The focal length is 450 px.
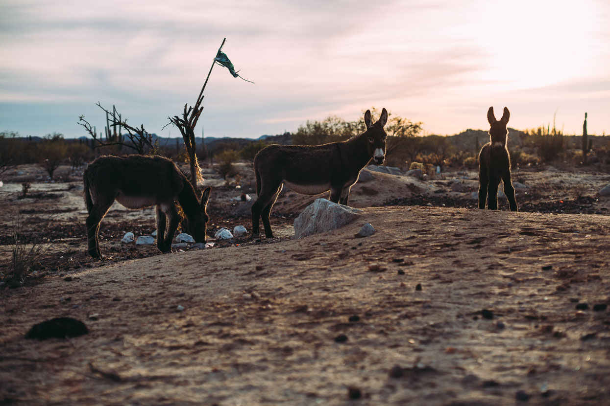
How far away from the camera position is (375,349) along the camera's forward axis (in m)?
3.26

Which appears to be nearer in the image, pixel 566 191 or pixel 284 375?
pixel 284 375

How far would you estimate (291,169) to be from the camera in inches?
360

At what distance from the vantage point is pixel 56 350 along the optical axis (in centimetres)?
362

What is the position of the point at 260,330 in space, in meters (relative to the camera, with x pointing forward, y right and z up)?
(3.72, -0.36, -1.04)

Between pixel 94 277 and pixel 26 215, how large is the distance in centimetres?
1131

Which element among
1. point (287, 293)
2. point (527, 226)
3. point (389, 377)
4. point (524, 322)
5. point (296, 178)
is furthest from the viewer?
point (296, 178)

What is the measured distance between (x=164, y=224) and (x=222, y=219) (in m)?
5.67

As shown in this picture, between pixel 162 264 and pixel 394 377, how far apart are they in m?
4.45

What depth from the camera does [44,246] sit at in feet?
33.0

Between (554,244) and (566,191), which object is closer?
(554,244)

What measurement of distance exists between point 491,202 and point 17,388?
8.50 meters

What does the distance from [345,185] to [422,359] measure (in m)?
6.52

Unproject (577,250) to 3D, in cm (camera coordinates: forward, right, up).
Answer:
(515, 309, -54)

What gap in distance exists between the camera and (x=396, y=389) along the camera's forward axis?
273cm

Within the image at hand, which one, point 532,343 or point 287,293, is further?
point 287,293

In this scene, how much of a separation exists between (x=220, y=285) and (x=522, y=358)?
3126 mm

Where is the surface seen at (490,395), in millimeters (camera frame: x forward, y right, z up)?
(2605, 1061, -1107)

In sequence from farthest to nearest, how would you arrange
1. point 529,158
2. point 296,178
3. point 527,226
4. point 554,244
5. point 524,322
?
point 529,158
point 296,178
point 527,226
point 554,244
point 524,322

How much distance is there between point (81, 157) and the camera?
43344 mm

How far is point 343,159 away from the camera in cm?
931

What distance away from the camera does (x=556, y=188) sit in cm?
1741

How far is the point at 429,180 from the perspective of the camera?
71.4ft
